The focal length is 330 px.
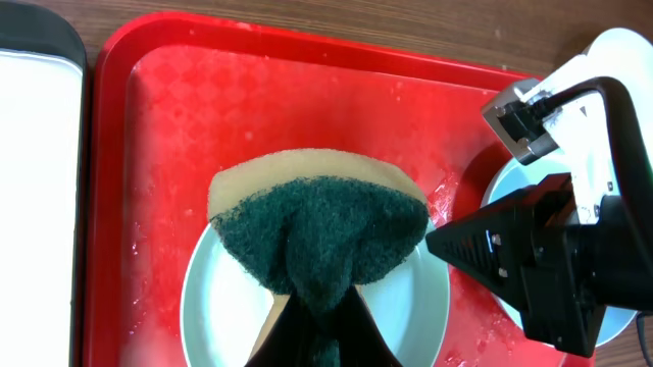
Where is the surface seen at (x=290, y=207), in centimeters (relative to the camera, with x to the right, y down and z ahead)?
(-0.9, 0.5, 7.8)

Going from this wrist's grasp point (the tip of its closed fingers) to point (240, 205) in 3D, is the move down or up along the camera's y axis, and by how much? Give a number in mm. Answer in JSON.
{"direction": "up", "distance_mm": 29}

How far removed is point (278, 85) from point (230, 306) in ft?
0.51

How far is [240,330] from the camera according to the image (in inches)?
8.39

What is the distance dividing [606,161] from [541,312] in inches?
3.02

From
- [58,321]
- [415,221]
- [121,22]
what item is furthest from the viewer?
[121,22]

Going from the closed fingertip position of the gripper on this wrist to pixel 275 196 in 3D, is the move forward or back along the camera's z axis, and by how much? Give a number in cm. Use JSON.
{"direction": "back", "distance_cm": 1.9}

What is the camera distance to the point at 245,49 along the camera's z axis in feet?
0.75

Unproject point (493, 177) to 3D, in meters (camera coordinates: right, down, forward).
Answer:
(0.144, -0.006, 0.286)

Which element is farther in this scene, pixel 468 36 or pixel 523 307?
pixel 468 36

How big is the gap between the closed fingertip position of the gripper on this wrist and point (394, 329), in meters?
0.18

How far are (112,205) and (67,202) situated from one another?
2.4 cm

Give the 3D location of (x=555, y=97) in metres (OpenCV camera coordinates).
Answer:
(0.107, -0.041, 0.154)

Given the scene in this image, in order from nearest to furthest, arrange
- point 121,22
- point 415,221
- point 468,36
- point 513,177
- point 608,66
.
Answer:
point 415,221 < point 121,22 < point 513,177 < point 468,36 < point 608,66

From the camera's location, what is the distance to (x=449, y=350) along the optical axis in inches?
10.52

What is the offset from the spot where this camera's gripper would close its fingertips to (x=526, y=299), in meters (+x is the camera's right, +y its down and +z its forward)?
(0.104, 0.025, 0.074)

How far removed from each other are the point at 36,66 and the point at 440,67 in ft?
0.92

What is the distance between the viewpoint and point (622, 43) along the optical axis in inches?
15.19

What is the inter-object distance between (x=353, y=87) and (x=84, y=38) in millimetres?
180

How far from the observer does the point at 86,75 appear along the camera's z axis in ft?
0.59

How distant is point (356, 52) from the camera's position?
251 mm

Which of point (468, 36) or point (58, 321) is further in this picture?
point (468, 36)

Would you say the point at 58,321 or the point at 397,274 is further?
the point at 397,274

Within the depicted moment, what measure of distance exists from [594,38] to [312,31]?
352 mm

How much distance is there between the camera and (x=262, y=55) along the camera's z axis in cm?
23.6

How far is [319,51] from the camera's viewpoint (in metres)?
0.24

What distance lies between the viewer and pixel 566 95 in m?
0.15
